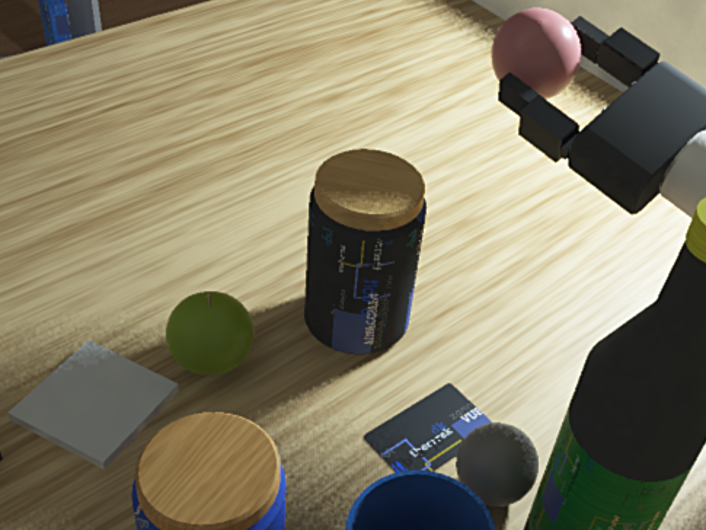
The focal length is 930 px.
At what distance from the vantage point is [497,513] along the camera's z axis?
62.4cm

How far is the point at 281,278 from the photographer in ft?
2.554

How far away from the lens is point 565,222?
860mm

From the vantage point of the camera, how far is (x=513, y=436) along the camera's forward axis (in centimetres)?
60.4

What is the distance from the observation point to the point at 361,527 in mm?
544

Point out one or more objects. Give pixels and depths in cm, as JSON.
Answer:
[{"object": "card", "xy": [427, 431], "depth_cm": 67.1}, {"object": "ball", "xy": [498, 463], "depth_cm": 59.2}, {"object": "tile", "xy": [95, 404], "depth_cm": 66.4}, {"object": "jar", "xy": [210, 520], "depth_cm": 48.2}]

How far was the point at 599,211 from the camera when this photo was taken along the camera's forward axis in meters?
0.875

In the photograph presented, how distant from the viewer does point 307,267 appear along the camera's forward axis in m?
0.696

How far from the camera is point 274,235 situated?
0.818 meters

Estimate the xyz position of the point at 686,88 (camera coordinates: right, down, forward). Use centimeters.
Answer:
(23.3, -12.4, 63.0)

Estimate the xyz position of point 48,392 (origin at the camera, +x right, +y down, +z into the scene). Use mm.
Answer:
(-209, 89, 669)
